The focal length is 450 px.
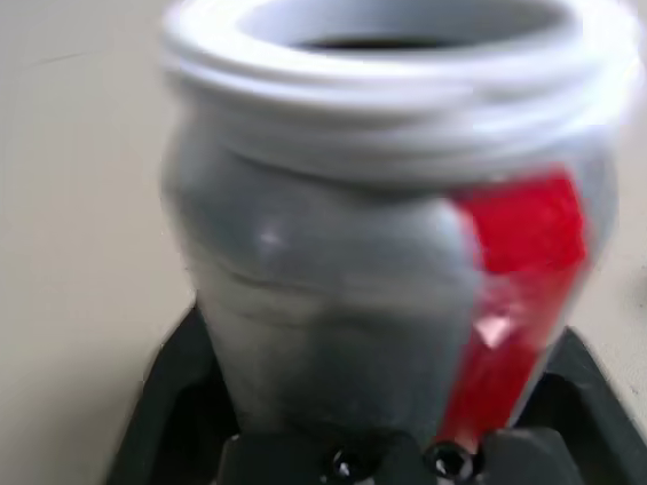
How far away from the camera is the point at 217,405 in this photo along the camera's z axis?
0.275 feet

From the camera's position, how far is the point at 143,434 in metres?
0.07

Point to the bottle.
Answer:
[338,276]

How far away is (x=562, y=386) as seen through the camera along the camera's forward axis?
0.253ft

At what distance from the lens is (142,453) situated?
7.0cm

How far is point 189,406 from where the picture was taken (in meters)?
0.08

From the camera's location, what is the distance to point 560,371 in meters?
0.08

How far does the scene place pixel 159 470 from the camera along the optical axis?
0.07 meters
